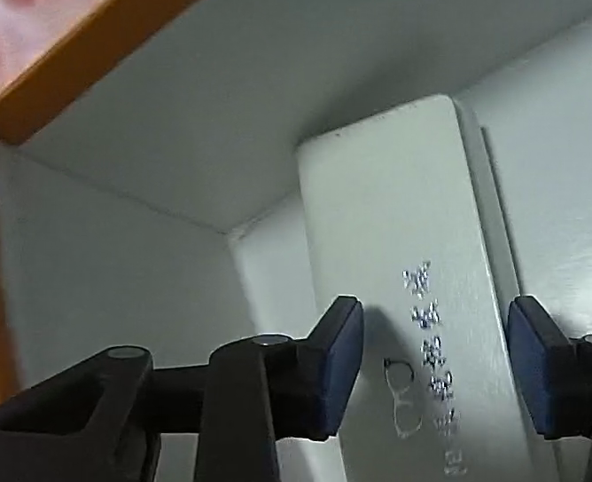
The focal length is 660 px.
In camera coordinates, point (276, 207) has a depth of 23.0 centimetres.
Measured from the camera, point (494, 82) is 20.0 centimetres away.
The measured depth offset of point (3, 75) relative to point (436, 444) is 13.2 centimetres.
